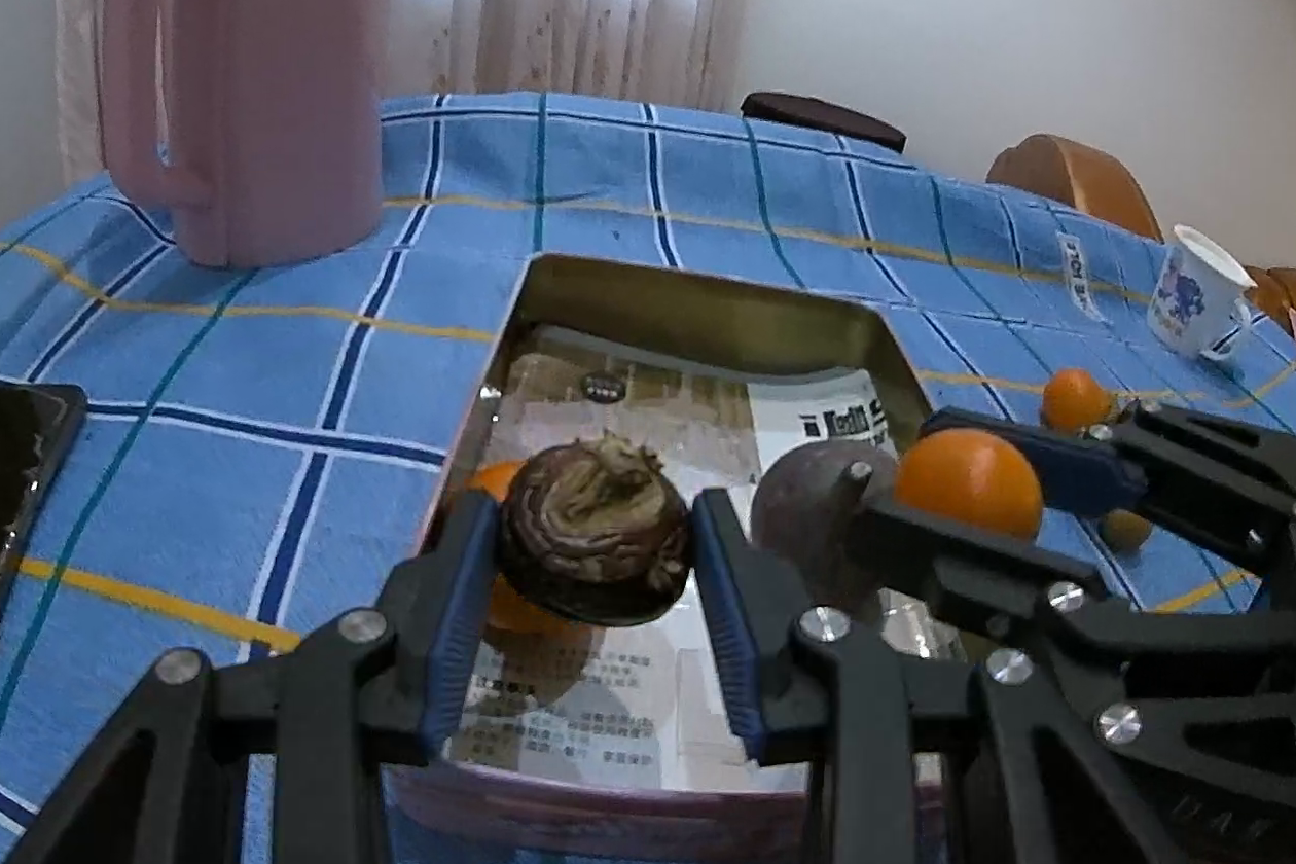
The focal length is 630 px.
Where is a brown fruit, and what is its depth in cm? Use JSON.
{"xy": [591, 535], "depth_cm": 10.7}
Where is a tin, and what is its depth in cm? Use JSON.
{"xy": [694, 303], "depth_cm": 25.7}
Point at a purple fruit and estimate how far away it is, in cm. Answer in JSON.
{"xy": [802, 509], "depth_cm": 15.5}
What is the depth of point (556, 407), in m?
0.239
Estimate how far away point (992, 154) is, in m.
2.110
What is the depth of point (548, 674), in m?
0.146
